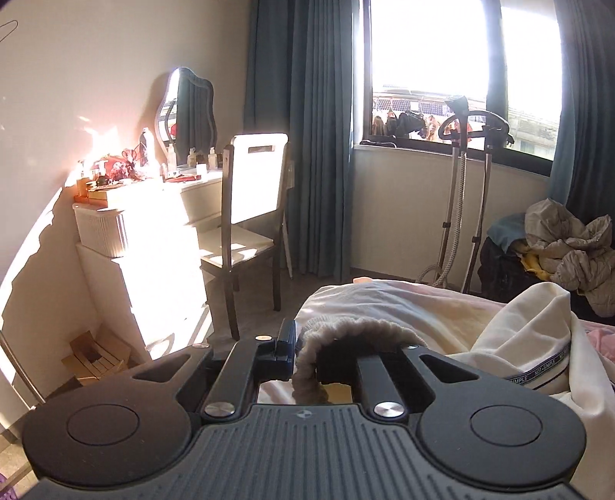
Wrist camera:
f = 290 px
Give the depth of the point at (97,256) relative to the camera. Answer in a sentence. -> The point at (97,256) is at a depth of 821 mm.
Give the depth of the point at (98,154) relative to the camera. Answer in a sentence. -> The point at (98,154) is at a depth of 897 mm.
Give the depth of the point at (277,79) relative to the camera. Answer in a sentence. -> The point at (277,79) is at a depth of 1514 mm.
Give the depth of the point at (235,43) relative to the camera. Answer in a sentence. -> The point at (235,43) is at a depth of 1450 mm.
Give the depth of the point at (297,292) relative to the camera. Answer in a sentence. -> The point at (297,292) is at a depth of 1689 mm.
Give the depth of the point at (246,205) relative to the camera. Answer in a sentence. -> The point at (246,205) is at a depth of 1177 mm.
